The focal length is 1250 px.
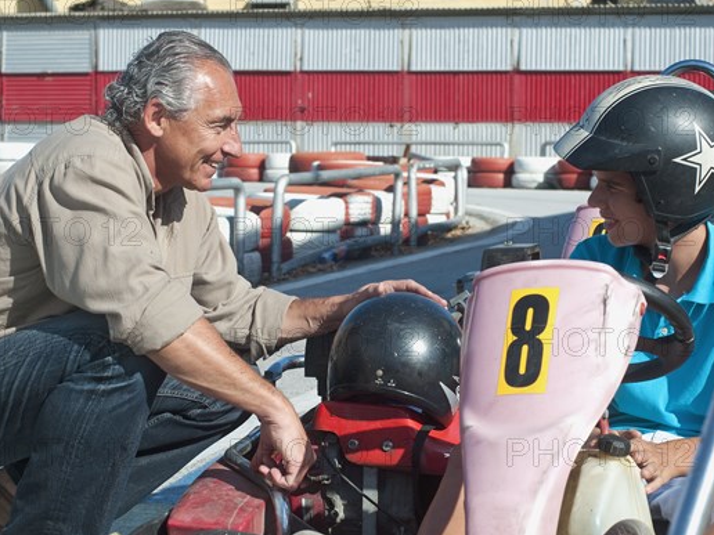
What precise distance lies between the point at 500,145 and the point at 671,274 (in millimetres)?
25722

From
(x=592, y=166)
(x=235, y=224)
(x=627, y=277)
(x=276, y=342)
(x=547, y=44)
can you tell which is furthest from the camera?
(x=547, y=44)

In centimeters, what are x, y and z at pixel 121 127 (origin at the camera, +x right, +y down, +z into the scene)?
(-56, -33, 299)

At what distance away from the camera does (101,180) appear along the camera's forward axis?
110 inches

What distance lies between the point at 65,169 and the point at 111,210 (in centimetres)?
15

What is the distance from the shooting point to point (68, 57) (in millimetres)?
32209

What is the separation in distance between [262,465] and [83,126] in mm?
927

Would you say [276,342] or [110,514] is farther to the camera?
[276,342]

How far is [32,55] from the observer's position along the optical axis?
3259 centimetres

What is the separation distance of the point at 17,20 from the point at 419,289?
31270 mm

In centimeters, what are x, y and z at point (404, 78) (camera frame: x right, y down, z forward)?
(115, -456, 3003)

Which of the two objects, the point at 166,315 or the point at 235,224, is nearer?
the point at 166,315

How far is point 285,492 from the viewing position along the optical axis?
270cm

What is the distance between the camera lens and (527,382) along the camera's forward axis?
2.20m

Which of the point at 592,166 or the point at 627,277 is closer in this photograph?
the point at 627,277

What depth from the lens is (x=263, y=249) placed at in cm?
923

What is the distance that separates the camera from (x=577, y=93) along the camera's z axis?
29.0 metres

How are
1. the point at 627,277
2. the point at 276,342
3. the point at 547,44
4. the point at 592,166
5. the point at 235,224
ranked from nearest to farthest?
the point at 627,277, the point at 592,166, the point at 276,342, the point at 235,224, the point at 547,44

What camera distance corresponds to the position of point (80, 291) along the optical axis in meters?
2.74

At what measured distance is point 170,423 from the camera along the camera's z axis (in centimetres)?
321

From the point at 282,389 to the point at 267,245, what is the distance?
3.96 metres

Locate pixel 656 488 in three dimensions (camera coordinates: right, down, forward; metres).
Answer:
(0.60, 0.45, 2.51)

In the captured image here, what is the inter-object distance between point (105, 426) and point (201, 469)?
1.58m
